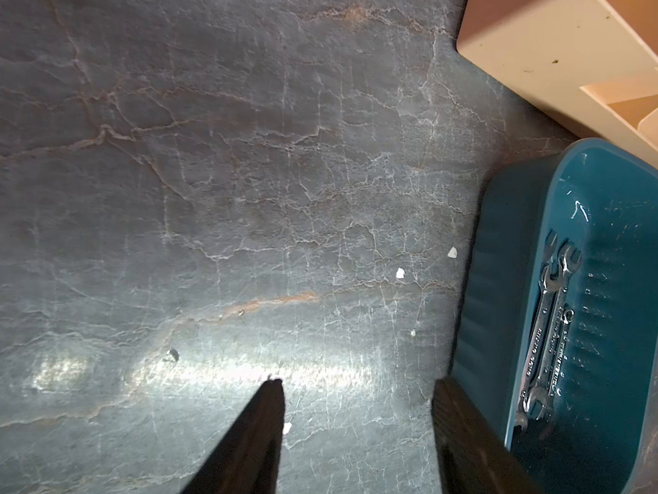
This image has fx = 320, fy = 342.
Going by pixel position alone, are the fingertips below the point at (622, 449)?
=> no
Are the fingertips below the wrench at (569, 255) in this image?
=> yes
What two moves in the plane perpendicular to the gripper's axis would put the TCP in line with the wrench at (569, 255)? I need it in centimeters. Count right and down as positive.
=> 19.5, 7.9
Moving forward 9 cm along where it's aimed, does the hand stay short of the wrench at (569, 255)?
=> yes
